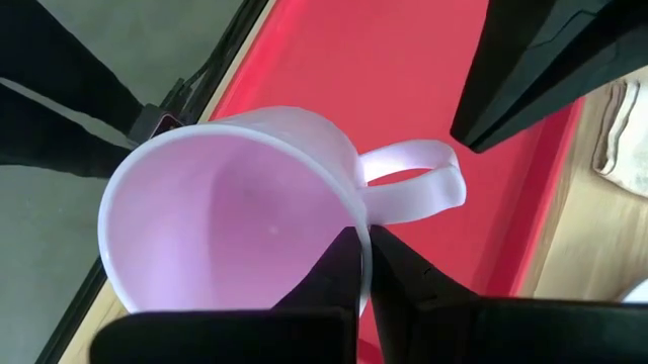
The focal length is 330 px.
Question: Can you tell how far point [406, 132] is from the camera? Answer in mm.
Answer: 364 mm

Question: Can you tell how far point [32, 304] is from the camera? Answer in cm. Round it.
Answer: 119 cm

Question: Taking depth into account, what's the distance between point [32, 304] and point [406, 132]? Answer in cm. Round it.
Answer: 153 cm

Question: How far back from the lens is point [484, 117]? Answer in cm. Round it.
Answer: 11 cm

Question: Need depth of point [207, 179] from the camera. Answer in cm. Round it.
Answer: 14 cm

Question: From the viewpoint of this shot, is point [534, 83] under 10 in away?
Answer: yep

